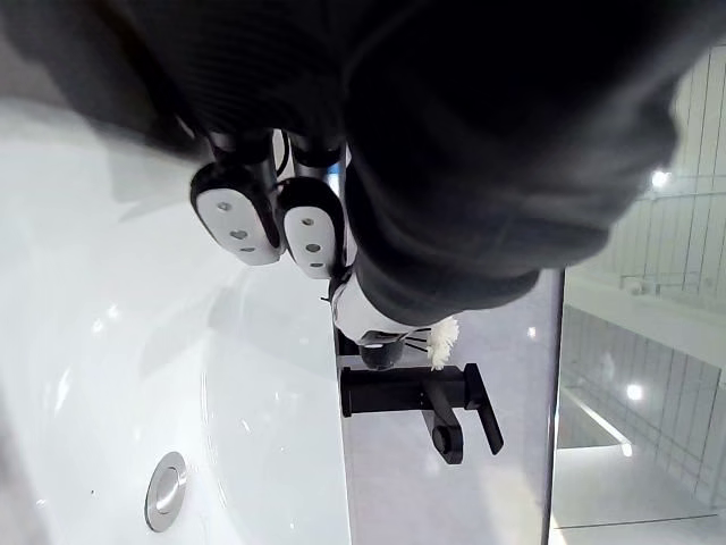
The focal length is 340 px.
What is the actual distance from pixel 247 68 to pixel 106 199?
0.121 metres

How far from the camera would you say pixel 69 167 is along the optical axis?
0.406ft

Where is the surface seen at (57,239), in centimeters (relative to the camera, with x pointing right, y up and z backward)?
(-12.2, 1.7, -12.9)

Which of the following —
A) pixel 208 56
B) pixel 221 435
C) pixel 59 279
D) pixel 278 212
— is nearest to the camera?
pixel 208 56

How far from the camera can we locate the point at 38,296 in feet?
0.422

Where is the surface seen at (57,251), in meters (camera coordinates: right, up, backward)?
(-0.124, 0.013, -0.131)

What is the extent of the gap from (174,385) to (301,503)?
0.207 metres

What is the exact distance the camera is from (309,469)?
13.84 inches

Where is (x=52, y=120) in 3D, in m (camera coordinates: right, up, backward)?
(-0.108, 0.055, -0.112)

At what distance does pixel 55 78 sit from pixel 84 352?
0.116 meters

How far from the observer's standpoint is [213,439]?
29.6 cm

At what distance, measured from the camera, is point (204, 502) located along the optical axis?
28.1cm

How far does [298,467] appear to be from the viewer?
347 mm

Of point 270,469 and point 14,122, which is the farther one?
point 270,469

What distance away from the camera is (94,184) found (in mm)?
136

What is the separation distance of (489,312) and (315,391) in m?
0.253

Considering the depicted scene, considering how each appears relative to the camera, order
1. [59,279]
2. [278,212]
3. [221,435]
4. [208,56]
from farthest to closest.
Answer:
1. [221,435]
2. [59,279]
3. [278,212]
4. [208,56]

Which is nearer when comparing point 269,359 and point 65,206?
point 65,206

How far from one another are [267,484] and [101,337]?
24.3 cm

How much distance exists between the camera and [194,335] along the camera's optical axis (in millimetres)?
254

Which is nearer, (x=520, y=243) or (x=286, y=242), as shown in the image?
(x=520, y=243)

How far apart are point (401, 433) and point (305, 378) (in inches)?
8.68

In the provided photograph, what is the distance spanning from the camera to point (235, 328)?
29.4 cm
